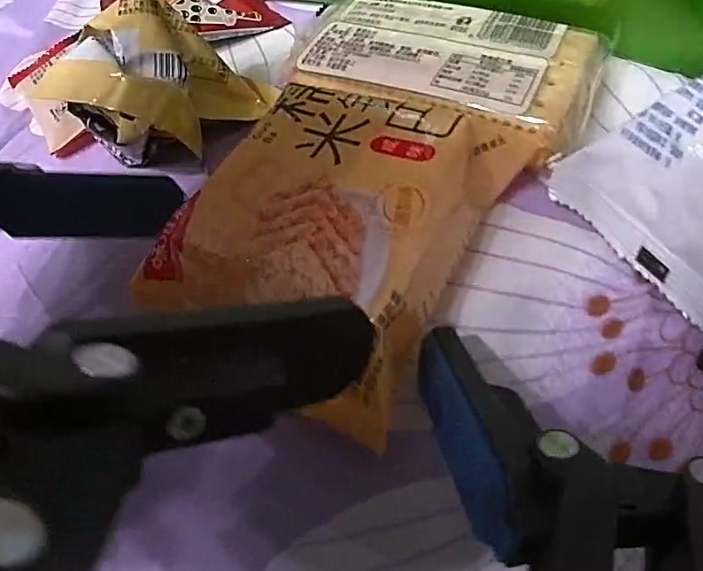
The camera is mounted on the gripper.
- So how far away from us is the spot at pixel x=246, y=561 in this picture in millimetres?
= 109
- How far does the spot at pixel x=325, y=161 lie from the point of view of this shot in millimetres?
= 130
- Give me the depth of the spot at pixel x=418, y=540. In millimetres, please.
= 106
